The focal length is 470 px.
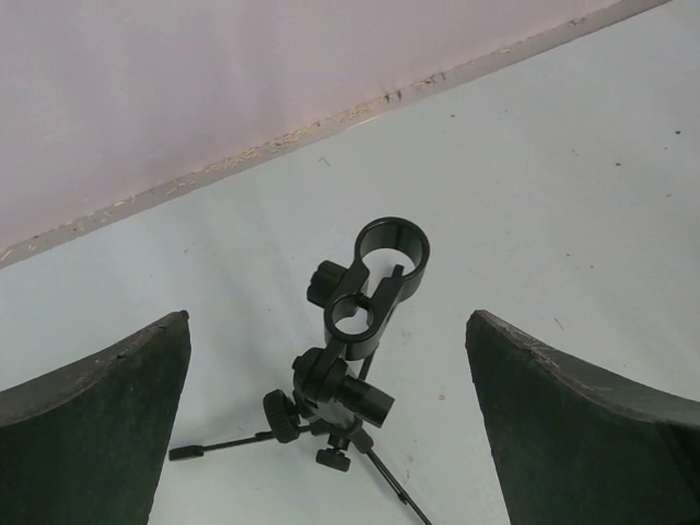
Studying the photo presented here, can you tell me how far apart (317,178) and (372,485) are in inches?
9.82

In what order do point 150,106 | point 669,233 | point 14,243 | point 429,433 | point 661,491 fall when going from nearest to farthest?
1. point 661,491
2. point 429,433
3. point 150,106
4. point 669,233
5. point 14,243

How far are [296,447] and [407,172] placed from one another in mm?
243

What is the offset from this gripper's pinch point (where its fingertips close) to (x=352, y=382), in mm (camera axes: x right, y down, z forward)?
(8, 22, 12)

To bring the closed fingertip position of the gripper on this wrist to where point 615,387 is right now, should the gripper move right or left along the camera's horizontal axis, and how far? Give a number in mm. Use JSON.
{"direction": "right", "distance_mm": 55}

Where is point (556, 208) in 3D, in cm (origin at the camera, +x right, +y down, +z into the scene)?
(17.0, -4.5, 39.5)

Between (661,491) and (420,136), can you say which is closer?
(661,491)

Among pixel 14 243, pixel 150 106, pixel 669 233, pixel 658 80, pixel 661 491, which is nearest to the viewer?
pixel 661 491

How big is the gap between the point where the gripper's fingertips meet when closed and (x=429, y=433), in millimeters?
214

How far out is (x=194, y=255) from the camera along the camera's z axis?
392 millimetres

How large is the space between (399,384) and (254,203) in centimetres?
19.6

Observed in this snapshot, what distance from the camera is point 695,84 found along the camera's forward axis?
441 millimetres

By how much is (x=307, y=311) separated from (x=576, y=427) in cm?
29.3

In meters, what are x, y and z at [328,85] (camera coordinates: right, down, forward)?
(-0.019, -0.157, 0.418)

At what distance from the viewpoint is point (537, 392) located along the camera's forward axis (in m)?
0.099

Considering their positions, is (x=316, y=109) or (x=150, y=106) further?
(x=316, y=109)

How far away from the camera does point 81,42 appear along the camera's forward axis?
29.0 cm

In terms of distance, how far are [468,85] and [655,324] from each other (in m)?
0.262

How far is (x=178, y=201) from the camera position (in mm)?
414

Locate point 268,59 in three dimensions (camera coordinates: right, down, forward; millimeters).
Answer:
(-64, -159, 365)

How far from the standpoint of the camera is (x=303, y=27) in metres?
0.355

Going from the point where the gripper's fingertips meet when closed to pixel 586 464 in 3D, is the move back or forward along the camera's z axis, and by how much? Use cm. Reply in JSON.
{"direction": "back", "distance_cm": 6.8}

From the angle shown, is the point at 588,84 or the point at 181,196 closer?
the point at 181,196

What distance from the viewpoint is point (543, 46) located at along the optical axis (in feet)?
1.560

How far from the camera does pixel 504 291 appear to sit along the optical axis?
368mm

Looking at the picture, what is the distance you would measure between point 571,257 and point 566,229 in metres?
0.025

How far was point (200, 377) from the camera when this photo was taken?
0.350 m
